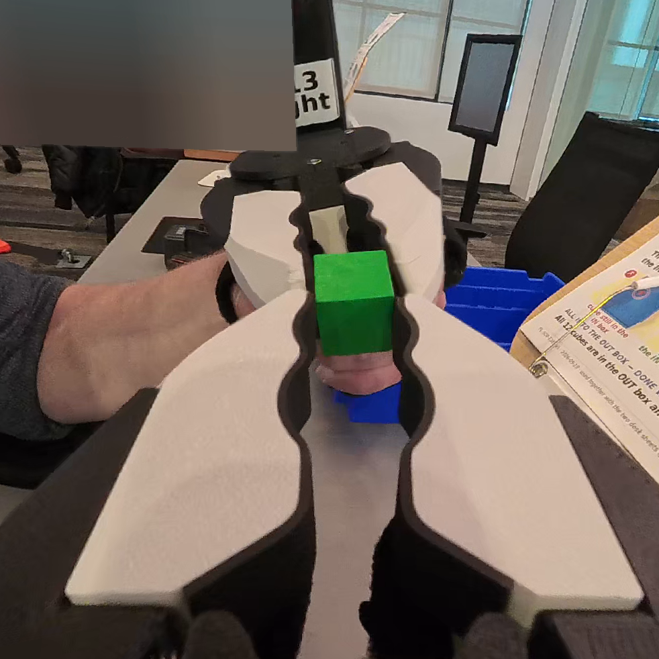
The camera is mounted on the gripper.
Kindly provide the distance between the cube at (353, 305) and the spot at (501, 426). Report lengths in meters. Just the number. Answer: 0.058
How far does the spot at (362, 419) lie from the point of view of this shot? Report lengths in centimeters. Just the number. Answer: 52.7
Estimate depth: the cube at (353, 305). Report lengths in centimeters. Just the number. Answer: 13.5
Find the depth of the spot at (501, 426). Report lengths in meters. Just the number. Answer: 0.086
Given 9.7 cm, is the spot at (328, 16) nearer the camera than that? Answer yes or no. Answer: No
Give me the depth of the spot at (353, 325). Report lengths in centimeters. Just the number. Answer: 14.0
